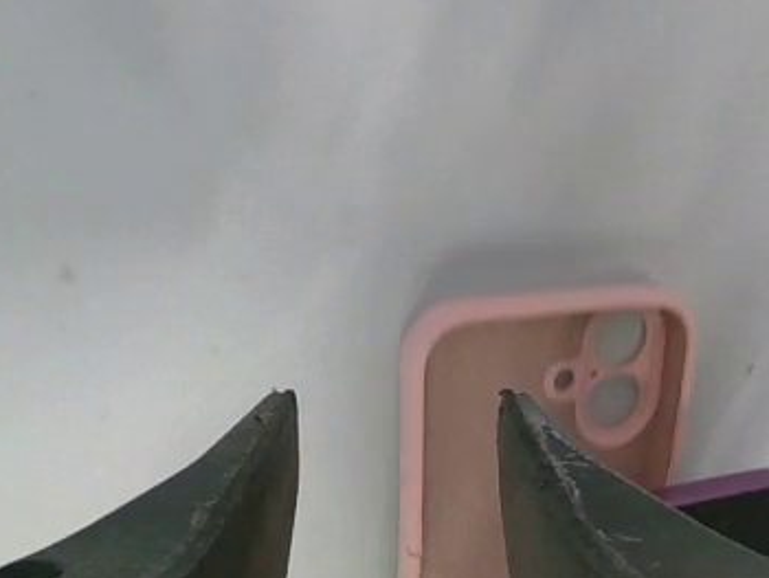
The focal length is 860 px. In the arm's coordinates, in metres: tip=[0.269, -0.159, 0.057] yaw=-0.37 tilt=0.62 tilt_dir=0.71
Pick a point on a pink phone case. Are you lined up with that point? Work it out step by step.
Pink phone case: pixel (603, 354)
Going straight down, the gripper lands at: (328, 322)
Gap right in the image ≈ 0.068 m
Gap up in the image ≈ -0.014 m
Image right, in the arm's axes = (cos(yaw), sin(yaw)) = (cos(-0.37), sin(-0.37)) = (0.932, -0.362)
Image up, in the arm's axes = (-sin(yaw), cos(yaw)) = (0.362, 0.932)
Move = gap right · image right + gap up · image up = 0.068 · (0.932, -0.362) + (-0.014) · (0.362, 0.932) = (0.058, -0.038) m
New position = tip + move = (0.269, -0.159) + (0.058, -0.038) = (0.327, -0.197) m
Length of the move = √(0.058² + (-0.038)²) = 0.069 m
Lined up (within 0.02 m)? 0.069 ≥ 0.02, so no
